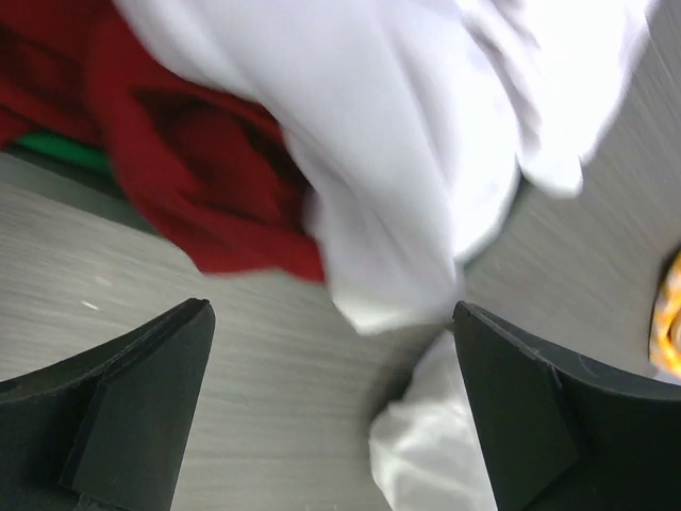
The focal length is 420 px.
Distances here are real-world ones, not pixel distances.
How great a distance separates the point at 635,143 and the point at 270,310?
38.5cm

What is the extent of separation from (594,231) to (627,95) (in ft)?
0.431

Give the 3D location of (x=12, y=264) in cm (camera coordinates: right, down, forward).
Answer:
(-14.5, 0.3, 18.1)

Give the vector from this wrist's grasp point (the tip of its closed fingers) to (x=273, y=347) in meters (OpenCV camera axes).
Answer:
(-0.041, 0.040, 0.124)

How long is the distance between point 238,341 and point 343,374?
9.5 cm

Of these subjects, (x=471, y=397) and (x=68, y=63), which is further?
(x=68, y=63)

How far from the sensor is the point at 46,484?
6.7 centimetres

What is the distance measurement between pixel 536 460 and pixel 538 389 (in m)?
0.016

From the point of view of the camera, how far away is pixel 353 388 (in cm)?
32.9

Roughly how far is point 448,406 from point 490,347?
8.65 inches

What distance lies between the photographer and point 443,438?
0.316 meters

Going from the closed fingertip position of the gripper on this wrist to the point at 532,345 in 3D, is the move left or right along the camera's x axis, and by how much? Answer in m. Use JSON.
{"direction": "right", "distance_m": 0.049}

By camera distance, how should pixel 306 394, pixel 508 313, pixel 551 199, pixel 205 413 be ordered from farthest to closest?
pixel 508 313, pixel 551 199, pixel 306 394, pixel 205 413

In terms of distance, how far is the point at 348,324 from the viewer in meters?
0.299

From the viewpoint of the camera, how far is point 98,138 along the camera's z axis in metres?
0.179

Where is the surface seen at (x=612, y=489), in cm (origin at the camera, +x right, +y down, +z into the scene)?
(4.4, 3.8, 6.8)

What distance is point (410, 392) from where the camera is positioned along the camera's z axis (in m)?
0.352

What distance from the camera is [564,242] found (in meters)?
0.404

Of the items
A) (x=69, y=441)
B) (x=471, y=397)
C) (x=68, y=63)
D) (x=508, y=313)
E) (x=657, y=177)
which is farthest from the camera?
(x=657, y=177)

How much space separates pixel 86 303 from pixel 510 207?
303 mm

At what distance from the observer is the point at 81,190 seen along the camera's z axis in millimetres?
184

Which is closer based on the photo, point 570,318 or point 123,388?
point 123,388

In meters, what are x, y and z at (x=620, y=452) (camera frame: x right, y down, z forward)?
(0.042, 0.030, 0.062)

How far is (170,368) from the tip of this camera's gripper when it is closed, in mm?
58

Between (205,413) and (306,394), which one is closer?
(205,413)

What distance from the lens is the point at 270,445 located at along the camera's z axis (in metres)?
0.308

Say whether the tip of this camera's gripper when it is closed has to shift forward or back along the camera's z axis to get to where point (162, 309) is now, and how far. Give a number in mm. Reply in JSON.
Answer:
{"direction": "forward", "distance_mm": 75}
